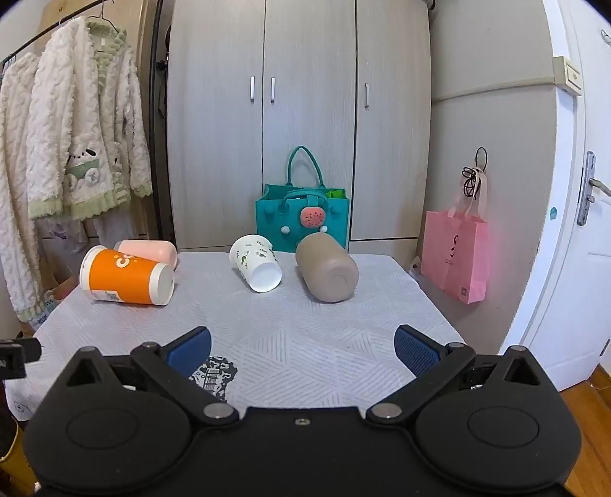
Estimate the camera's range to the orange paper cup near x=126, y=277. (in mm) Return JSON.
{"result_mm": 339}

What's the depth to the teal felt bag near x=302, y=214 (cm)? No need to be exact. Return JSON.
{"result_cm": 85}

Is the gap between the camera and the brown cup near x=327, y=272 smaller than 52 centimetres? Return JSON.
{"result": true}

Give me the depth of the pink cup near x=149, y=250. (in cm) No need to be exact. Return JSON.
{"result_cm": 44}

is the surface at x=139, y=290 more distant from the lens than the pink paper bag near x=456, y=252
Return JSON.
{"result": false}

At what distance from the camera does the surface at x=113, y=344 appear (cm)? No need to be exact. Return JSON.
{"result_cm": 29}

